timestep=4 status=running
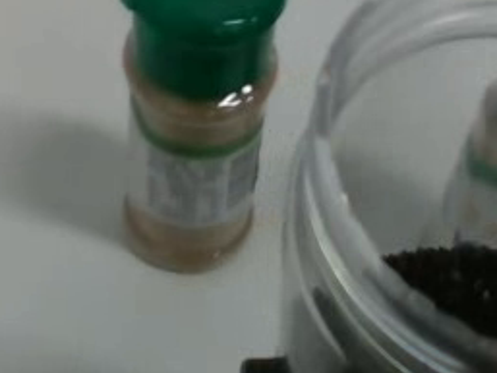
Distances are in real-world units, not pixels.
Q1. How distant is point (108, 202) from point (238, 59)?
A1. 96 mm

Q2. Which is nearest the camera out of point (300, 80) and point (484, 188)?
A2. Point (484, 188)

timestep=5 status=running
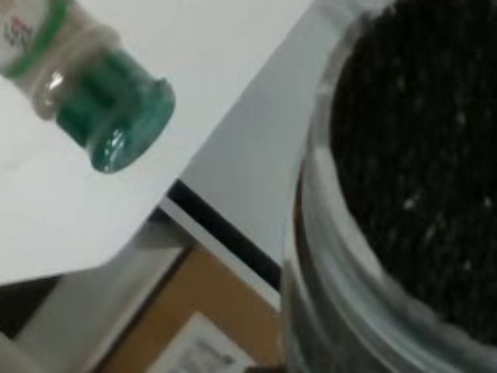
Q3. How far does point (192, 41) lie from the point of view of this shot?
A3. 672 mm

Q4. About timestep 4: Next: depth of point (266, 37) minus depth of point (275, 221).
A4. -81 mm

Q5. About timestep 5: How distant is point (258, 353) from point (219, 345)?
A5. 46 mm

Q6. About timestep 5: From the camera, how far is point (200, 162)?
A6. 955 mm

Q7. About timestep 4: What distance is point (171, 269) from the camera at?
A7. 337 mm

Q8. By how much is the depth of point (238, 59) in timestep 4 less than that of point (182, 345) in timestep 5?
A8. 1049 mm

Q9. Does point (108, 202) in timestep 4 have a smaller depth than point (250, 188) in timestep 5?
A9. Yes

